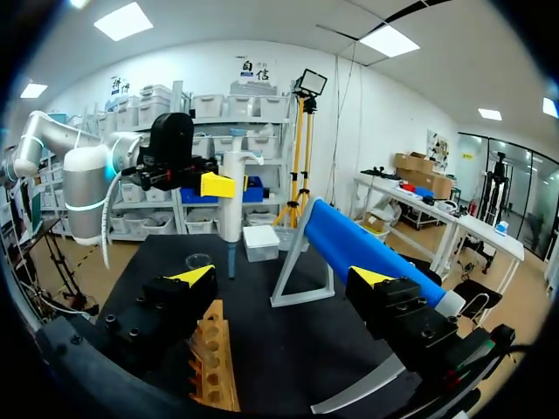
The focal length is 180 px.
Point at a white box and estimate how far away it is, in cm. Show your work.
Location: (261, 242)
Edge pixels: (244, 245), (280, 241)
Size in pixels = sqrt((280 - 244)^2 + (245 - 241)^2) = 36 px
Physical size: about 11.2 cm
Distance = focal length * physical size / size in pixels = 180 * 11.2 / 36 = 56.0 cm
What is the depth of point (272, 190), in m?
2.283
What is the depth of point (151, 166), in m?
0.198
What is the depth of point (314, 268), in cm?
54.1
